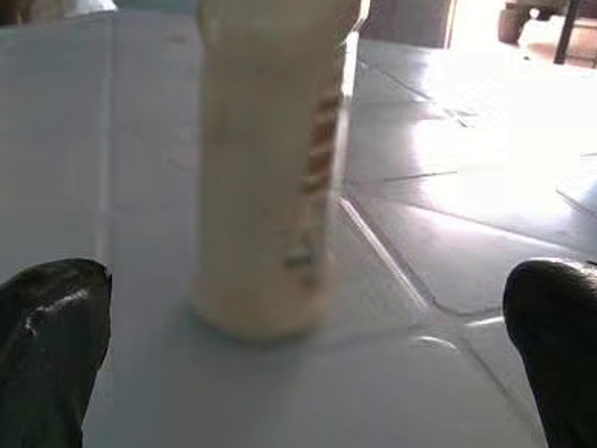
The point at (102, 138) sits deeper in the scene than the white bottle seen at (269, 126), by 185 millimetres.
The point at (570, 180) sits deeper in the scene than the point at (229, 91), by 182 millimetres.
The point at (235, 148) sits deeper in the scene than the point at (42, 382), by 99 millimetres.
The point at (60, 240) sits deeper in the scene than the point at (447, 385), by 59 millimetres.
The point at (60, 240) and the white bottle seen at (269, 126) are 123 millimetres apart.
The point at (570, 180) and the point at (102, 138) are 261 millimetres apart.
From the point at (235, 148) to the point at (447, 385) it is 94 millimetres.
